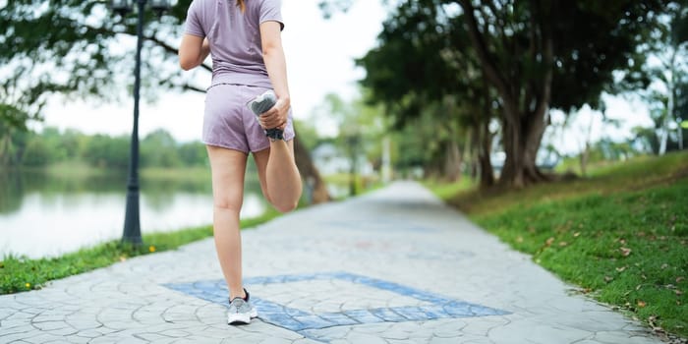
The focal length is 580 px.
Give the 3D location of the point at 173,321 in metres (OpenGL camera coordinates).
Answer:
(-0.99, -0.87, -3.33)

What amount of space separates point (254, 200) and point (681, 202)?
50.5 feet

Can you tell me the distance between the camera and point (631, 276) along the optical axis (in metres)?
4.59

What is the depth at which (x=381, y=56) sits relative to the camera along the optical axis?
1930 centimetres

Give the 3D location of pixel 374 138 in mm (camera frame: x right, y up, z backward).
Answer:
(3350, 3669, -62406)

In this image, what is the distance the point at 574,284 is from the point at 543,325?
67.7 inches

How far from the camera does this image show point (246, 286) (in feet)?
15.1

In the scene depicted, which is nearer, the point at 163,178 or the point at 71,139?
the point at 71,139

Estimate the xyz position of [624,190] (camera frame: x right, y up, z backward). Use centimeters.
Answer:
(480, -31, -987)

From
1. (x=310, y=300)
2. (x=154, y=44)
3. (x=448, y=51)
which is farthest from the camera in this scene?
(x=448, y=51)

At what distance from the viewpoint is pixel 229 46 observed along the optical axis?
10.1 feet

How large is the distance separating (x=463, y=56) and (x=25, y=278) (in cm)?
1661

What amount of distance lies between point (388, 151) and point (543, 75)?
57.3 m

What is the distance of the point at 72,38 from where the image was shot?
10.3 m

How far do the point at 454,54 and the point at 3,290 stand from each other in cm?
1699

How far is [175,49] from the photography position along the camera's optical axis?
1269 centimetres

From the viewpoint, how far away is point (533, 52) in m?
14.8

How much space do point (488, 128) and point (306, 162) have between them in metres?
6.67

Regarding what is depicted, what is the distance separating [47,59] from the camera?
11.1m

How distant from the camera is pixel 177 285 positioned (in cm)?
447

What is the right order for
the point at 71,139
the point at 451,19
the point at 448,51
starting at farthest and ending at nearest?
the point at 448,51 → the point at 451,19 → the point at 71,139

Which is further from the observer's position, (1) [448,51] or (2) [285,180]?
(1) [448,51]

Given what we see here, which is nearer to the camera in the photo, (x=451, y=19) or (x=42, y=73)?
(x=42, y=73)
